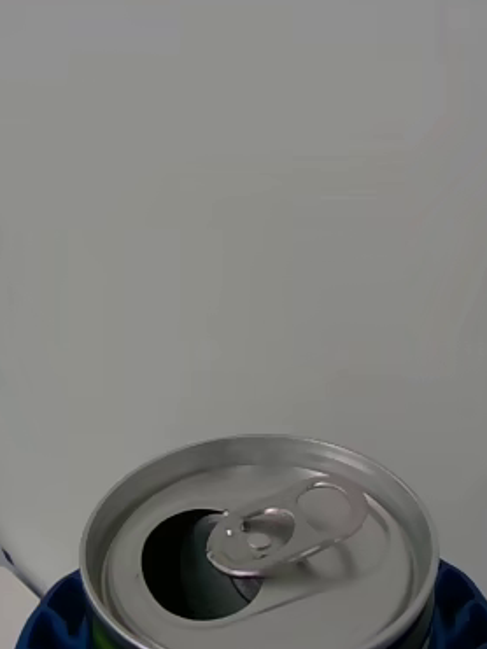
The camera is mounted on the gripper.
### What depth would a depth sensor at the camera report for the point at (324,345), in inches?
approximately 9.8 in

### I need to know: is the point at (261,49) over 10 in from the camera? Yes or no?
no

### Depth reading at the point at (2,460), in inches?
approximately 26.3 in

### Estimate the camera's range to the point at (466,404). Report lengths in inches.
approximately 8.2 in

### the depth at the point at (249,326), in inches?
approximately 11.0 in

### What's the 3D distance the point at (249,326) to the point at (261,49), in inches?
approximately 4.2 in

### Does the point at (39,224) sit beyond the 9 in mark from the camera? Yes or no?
yes

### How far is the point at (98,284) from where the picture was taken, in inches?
approximately 14.5 in

